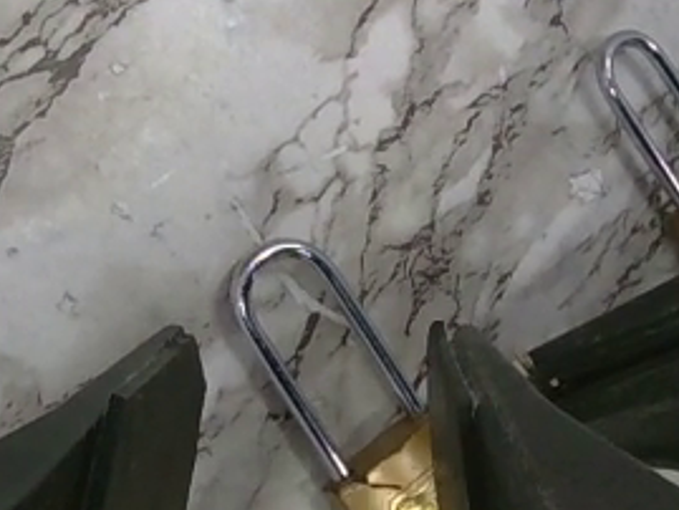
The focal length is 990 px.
Question: Is pixel <495, 112> further away from the camera than pixel <549, 450>?
Answer: Yes.

Question: What's the depth to pixel <66, 231> (cm)? Leave out the unit.
Answer: 18.8

Question: Tell me how far into the scene pixel <230, 289> sits, measured from the camera. Answer in cm. Leave out the unit.
Answer: 20.0

Question: Quick one: depth of pixel <397, 415> (cm)? Leave out the unit.
Answer: 21.2

Question: What's the camera's distance to pixel <566, 266> (cm)? Leave out the unit.
Answer: 23.9

Question: Estimate the camera's range to pixel <228, 480>. Answer in cm. Leave out the unit.
Answer: 19.4

Question: In the actual world, pixel <566, 266> is how far from pixel <230, 289> (cm)? Leave out the unit.
Answer: 8.6

